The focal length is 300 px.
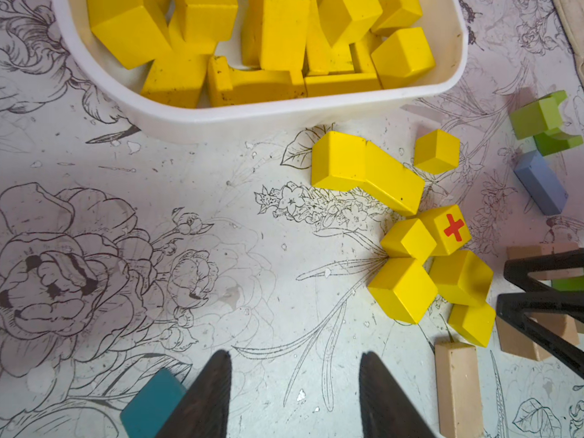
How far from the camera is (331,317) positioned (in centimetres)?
21.4

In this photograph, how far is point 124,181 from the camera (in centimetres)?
17.7

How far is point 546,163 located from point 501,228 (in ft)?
0.295

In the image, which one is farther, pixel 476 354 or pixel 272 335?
pixel 476 354

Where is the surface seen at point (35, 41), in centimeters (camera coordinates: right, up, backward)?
(-14.8, 9.6, -16.9)

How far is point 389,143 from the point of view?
253mm

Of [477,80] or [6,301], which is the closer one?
[6,301]

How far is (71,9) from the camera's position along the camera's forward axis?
0.121 meters

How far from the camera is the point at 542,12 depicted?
1.226 ft

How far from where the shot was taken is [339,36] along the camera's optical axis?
209 millimetres

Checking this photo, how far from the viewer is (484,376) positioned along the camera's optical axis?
257 mm

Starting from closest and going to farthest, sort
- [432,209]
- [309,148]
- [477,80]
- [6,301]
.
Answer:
[6,301]
[309,148]
[432,209]
[477,80]

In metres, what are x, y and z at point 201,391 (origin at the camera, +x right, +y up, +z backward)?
(-0.023, -0.041, -0.079)

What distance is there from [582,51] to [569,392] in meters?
0.398

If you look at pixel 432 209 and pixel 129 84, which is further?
pixel 432 209

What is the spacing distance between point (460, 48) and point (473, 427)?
10.24 inches

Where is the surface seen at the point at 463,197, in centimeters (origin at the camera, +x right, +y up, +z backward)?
(16.1, 2.0, -27.6)

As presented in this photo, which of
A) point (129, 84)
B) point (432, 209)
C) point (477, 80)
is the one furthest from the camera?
point (477, 80)

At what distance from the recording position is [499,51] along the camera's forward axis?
0.328m

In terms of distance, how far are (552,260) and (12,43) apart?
0.369 metres

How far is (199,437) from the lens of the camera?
70 millimetres

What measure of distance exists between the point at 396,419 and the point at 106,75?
14.7 centimetres

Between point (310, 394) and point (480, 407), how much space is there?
0.137 metres
